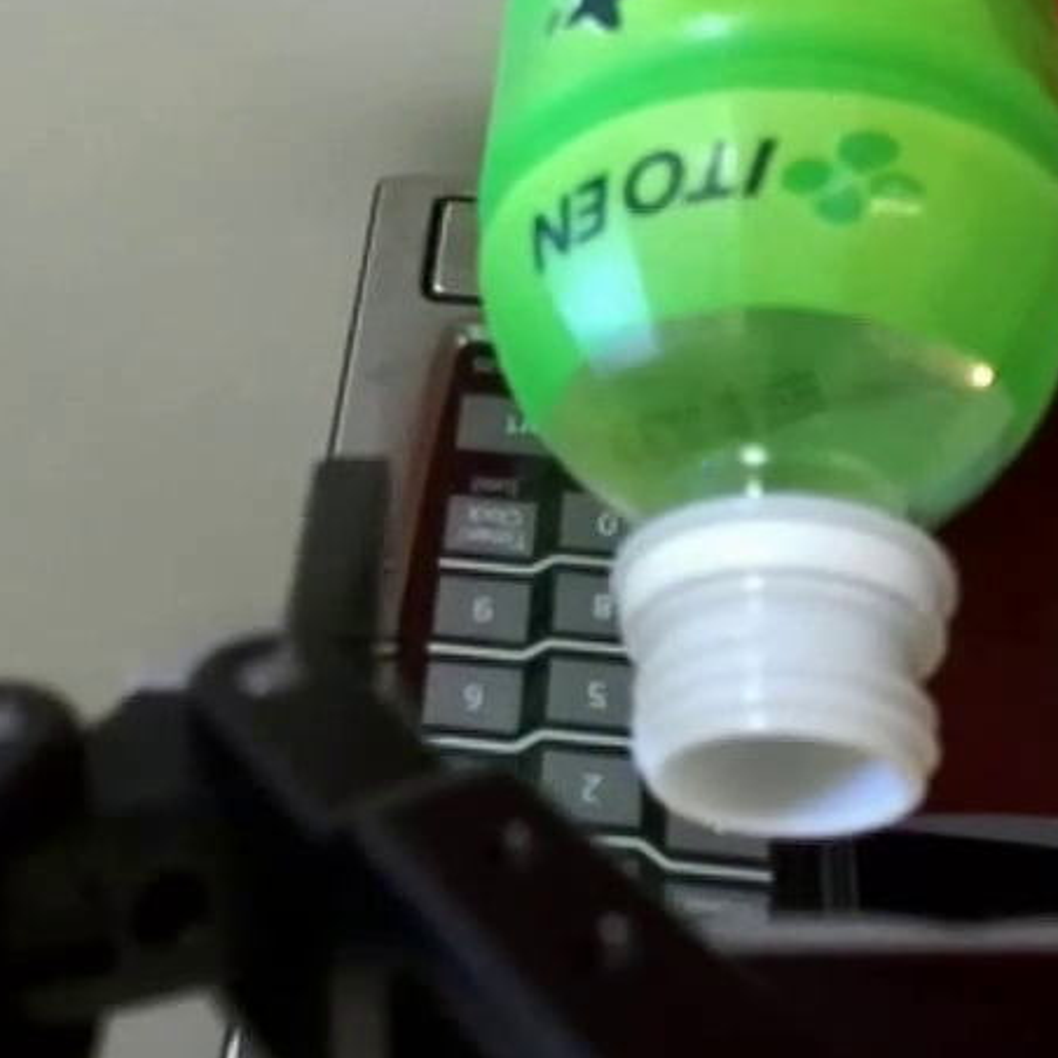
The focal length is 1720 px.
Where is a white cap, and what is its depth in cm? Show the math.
Position in the image: (787, 591)
Edge pixels: (784, 495), (784, 836)
Apparent size = 836 - 495 = 341 px
Real size ≈ 3.1 cm
Depth = focal length * real size / apparent size = 1720 * 3.1 / 341 = 15.6 cm
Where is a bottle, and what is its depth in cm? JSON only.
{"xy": [787, 258], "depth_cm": 16.9}
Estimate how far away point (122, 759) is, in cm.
11.9
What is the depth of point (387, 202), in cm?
35.9
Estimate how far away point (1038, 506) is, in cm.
30.4
